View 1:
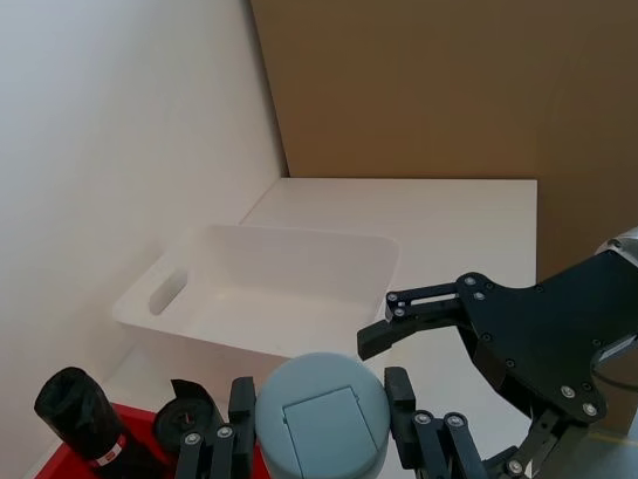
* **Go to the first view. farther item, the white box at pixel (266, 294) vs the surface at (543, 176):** the surface at (543, 176)
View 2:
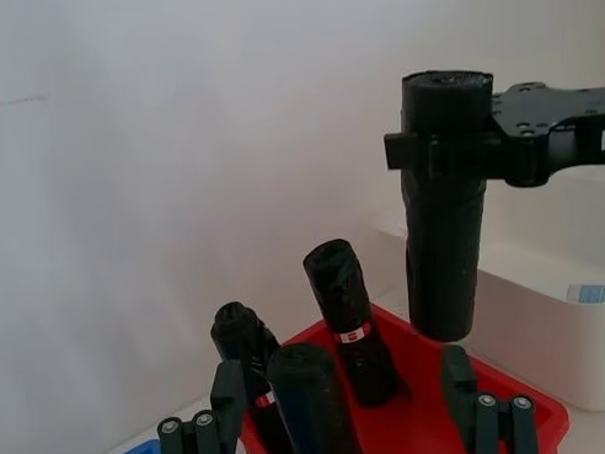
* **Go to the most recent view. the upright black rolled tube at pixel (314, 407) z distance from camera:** 28.1 centimetres
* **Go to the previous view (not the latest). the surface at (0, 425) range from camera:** 45.8 centimetres
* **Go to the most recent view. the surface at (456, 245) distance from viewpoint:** 26.0 centimetres
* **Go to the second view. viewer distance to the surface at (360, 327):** 41.6 centimetres
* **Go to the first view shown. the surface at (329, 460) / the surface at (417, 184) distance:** 75.2 centimetres
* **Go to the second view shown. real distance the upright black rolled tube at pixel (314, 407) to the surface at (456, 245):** 12.3 centimetres
